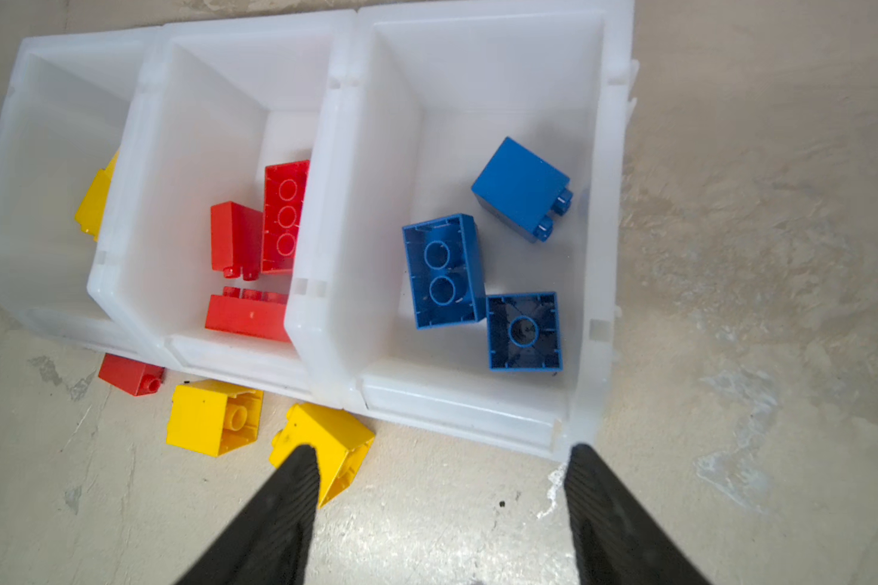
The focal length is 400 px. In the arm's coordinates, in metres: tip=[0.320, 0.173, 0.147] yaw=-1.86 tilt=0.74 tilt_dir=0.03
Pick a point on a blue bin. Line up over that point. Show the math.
Blue bin: pixel (464, 405)
Going straight down, the gripper lands at: (499, 417)
Error right in the image: about -0.016 m
Error up in the image: about 0.005 m
Image right, in the arm's axes = (cos(yaw), sin(yaw)) = (cos(-1.86), sin(-1.86)) = (-0.285, -0.958)
Image up, in the arm's axes = (-sin(yaw), cos(yaw)) = (0.958, -0.285)
Move = error right * image right + error up * image up = -0.016 * (-0.285, -0.958) + 0.005 * (0.958, -0.285) = (0.009, 0.014) m
New position = tip + move = (0.320, 0.173) + (0.009, 0.014) = (0.329, 0.187) m
Distance to move = sqrt(0.009^2 + 0.014^2) = 0.017 m
Already lined up (within 0.02 m)? 0.017 < 0.02, so yes
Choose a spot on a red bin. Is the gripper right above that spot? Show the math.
Red bin: pixel (229, 356)
Going straight down, the gripper lands at: (499, 417)
Error right in the image: about -0.150 m
Error up in the image: about 0.022 m
Image right, in the arm's axes = (cos(yaw), sin(yaw)) = (cos(-1.86), sin(-1.86)) = (-0.285, -0.958)
Image up, in the arm's axes = (-sin(yaw), cos(yaw)) = (0.958, -0.285)
Move = error right * image right + error up * image up = -0.150 * (-0.285, -0.958) + 0.022 * (0.958, -0.285) = (0.064, 0.137) m
New position = tip + move = (0.320, 0.173) + (0.064, 0.137) = (0.384, 0.310) m
Distance to move = sqrt(0.064^2 + 0.137^2) = 0.151 m
Lined up (within 0.02 m)? 0.151 >= 0.02, so no
